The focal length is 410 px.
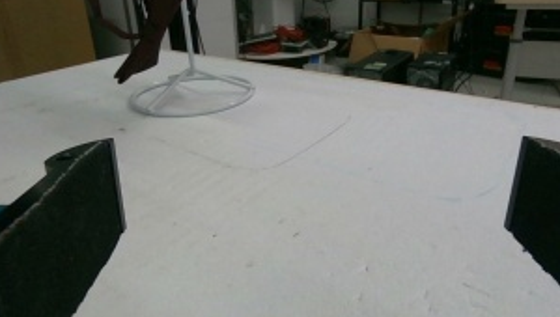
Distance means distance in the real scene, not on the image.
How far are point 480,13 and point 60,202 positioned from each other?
2.876 metres

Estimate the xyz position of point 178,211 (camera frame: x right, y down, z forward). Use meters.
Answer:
(-0.062, 0.032, 0.246)

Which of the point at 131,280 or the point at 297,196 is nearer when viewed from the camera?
the point at 131,280

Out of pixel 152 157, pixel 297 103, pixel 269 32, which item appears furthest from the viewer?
pixel 269 32

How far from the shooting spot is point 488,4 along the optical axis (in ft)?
7.978

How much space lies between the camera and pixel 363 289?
0.609 feet

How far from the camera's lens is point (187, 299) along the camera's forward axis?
0.603 feet

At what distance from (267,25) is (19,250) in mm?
3263

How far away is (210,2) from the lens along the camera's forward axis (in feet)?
7.771

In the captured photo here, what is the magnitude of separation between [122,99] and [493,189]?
0.377 m

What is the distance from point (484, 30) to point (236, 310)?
280.6cm

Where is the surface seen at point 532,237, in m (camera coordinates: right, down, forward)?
(0.053, 0.016, 0.086)

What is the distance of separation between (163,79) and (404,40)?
2279mm

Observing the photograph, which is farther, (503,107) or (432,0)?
(432,0)

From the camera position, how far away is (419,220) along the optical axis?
0.229 metres

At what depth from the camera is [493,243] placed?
0.688 ft

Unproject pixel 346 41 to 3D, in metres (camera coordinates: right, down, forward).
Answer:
(0.531, -0.941, 3.235)

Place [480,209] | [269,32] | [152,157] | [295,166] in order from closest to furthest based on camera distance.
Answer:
1. [480,209]
2. [295,166]
3. [152,157]
4. [269,32]

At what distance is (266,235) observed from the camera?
0.222 metres

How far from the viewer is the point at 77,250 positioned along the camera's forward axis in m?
0.072

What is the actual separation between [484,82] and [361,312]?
106.07 inches

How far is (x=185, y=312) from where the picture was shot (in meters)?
0.178
